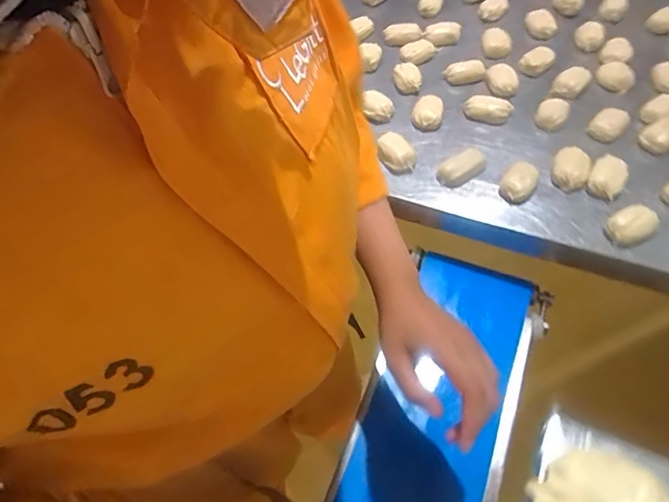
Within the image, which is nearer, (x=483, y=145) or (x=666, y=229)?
(x=666, y=229)

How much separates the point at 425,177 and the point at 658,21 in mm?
612

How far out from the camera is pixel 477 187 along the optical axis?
2.147ft

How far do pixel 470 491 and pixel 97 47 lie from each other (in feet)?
1.81

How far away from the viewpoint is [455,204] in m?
0.64

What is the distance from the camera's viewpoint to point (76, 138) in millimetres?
173

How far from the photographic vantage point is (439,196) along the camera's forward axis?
25.78 inches

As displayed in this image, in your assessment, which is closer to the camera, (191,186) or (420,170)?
(191,186)

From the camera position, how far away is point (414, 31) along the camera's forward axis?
2.897 feet

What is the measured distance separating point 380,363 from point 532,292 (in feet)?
0.71

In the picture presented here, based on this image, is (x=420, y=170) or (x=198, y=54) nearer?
(x=198, y=54)

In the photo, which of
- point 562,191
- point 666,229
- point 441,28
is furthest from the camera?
point 441,28

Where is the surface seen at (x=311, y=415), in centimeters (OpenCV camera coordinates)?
(-3.5, 25.0, 71.0)

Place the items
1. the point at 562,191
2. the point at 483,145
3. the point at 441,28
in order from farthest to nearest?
1. the point at 441,28
2. the point at 483,145
3. the point at 562,191

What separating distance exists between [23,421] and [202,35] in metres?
0.18

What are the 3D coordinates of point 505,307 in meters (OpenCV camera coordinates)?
(0.227, 0.075, 0.621)

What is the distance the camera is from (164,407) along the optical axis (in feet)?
0.78

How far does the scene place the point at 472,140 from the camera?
2.397 feet

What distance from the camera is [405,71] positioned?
78.3 cm

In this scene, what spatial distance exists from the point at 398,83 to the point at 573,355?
2.083ft

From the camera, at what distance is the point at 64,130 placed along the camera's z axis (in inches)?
6.68

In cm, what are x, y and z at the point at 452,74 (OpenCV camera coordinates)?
(20.7, -31.0, 82.1)

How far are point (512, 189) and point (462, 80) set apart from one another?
27.9 centimetres
